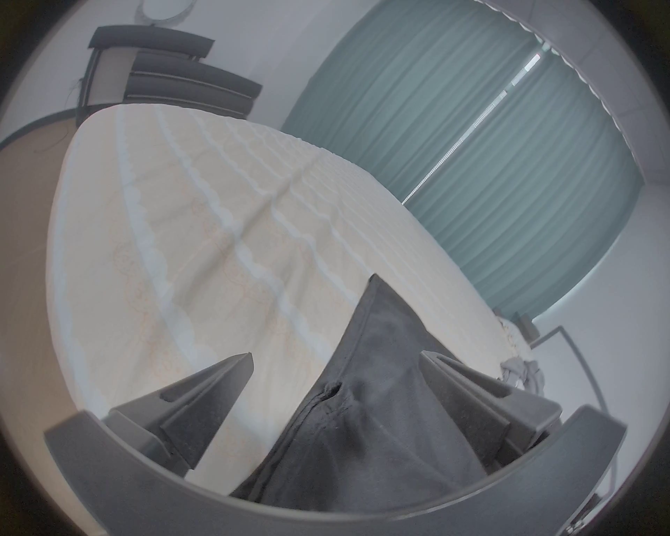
Prompt: I'd like the distance from the camera to the spot at (195, 225). Use centimeters.
Response: approx. 13.2 cm

Prompt: What's the distance from my viewpoint to the spot at (350, 191) in centimeters?
Response: approx. 50.0 cm

Prompt: Need the closer of the spot at (482, 226) and the spot at (235, 120) to the camera.
Response: the spot at (235, 120)

Prompt: What is the depth value of the spot at (444, 378) in centimeters?
Response: approx. 6.7 cm

Prompt: Camera-to-spot at (349, 378) range in centimeters?
Response: approx. 13.1 cm

Prompt: How far do you reckon the spot at (235, 120) is from the spot at (482, 226) in centimeters?
Response: approx. 169.9 cm

Prompt: Between the spot at (349, 378) and the spot at (444, 378), what's the distance in centimeters?
Response: approx. 8.4 cm

Prompt: Please verify whether the lens is less than 200 cm from the spot at (486, 223).
Response: yes

